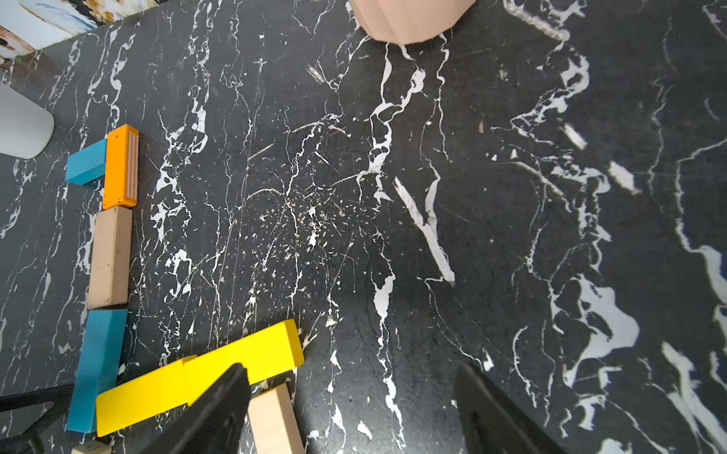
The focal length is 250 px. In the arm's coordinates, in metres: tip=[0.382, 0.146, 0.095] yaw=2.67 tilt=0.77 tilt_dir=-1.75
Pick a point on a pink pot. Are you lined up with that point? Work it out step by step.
Pink pot: at (409, 20)
Going straight down, the gripper lands at: (387, 344)
Gap right in the image ~ 0.027 m
Gap up in the image ~ 0.215 m
Image right, in the arm's axes = (cos(yaw), sin(yaw)) = (cos(2.67), sin(2.67)) = (-0.891, 0.454)
Image up, in the arm's axes = (-sin(yaw), cos(yaw)) = (-0.454, -0.891)
Move = gap right * image right + gap up * image up = 0.027 * (-0.891, 0.454) + 0.215 * (-0.454, -0.891) = (-0.122, -0.179) m
Target = tip + move = (0.382, 0.146) + (-0.122, -0.179) = (0.260, -0.033) m
Distance to move = sqrt((-0.122)**2 + (-0.179)**2) = 0.217 m
Lined up (within 0.02 m)? 0.217 >= 0.02, so no
